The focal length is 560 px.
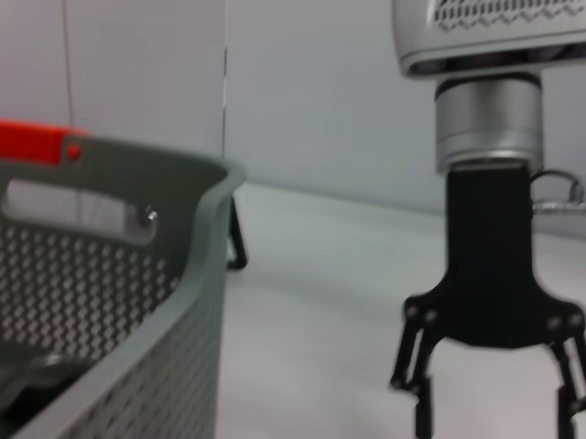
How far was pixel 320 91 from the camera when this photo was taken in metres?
0.854

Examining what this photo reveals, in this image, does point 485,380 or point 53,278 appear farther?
point 485,380

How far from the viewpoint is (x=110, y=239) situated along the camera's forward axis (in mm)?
359

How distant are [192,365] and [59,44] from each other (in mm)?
379

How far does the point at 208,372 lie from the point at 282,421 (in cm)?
12.1

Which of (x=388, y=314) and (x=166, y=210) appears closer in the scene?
(x=166, y=210)

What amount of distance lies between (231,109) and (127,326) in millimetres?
587

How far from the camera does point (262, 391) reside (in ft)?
1.393

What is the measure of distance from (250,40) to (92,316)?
59.2cm

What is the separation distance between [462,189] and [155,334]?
0.635 ft

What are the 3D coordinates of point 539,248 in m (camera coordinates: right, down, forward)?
(0.337, 0.033, 0.749)

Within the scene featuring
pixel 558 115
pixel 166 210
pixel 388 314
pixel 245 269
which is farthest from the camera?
pixel 558 115

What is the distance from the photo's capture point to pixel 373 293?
1.930 ft

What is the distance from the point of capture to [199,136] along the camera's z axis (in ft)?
3.009

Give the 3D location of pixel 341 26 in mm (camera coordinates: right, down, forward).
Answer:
(80, -287, 813)

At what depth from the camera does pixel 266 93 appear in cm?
87.7

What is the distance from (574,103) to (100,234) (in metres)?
0.671

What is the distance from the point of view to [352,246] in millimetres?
702

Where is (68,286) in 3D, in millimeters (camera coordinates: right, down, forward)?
(-147, 43, 379)

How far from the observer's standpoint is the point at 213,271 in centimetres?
26.7

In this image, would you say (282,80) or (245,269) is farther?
(282,80)

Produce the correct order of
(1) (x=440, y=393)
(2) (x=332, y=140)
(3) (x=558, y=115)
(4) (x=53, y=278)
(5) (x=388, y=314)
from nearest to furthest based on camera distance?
(4) (x=53, y=278), (1) (x=440, y=393), (5) (x=388, y=314), (3) (x=558, y=115), (2) (x=332, y=140)

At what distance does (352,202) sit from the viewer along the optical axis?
86.8cm
